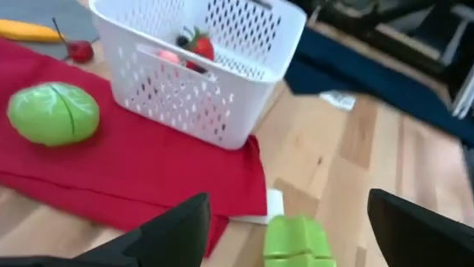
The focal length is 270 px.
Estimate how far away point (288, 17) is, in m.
0.323
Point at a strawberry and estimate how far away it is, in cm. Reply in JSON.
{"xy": [199, 46], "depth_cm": 31.0}
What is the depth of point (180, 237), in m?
0.076
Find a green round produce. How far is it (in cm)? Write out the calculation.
Position in the image: (53, 110)
Edge pixels: (53, 83), (53, 145)
Span in the image = 145 - 83 = 62 px
Real span ~ 4.4 cm
Depth = focal length * real span / span in the image = 270 * 4.4 / 62 = 19.2 cm
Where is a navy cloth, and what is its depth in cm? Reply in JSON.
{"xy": [329, 68], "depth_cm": 41.2}
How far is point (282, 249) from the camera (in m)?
0.180
